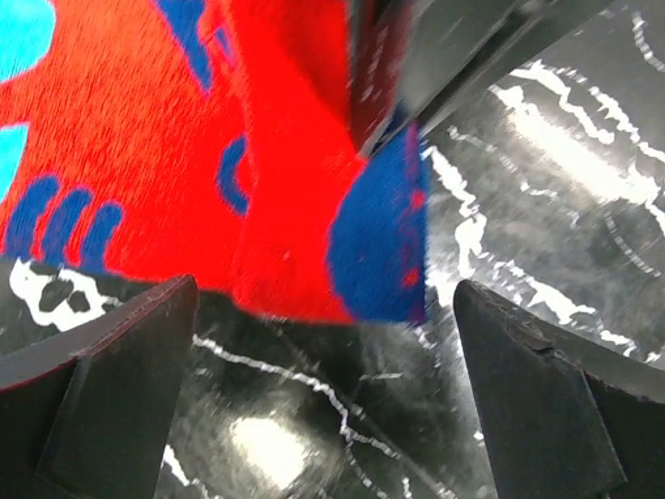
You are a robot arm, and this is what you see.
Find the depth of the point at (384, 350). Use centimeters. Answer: Depth: 19.0 cm.
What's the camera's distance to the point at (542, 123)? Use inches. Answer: The camera is 7.6 in from the point at (542, 123).
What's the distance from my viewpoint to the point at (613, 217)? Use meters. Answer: The camera is 0.189 m from the point at (613, 217).
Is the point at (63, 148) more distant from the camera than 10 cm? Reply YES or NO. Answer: YES
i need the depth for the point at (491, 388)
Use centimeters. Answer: It's roughly 12.1 cm from the lens.
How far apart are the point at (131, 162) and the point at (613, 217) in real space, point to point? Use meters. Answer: Roughly 0.185 m.
